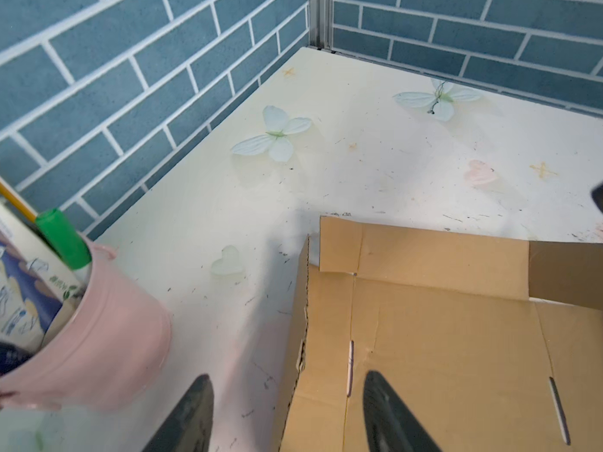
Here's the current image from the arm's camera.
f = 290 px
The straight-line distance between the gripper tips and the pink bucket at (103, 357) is 159 millimeters.
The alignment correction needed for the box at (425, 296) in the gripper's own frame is 130 millimeters right and 92 millimeters down.
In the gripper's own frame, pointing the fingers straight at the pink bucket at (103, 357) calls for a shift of 119 millimeters left and 76 millimeters down.
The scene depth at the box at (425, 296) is 265 millimeters.
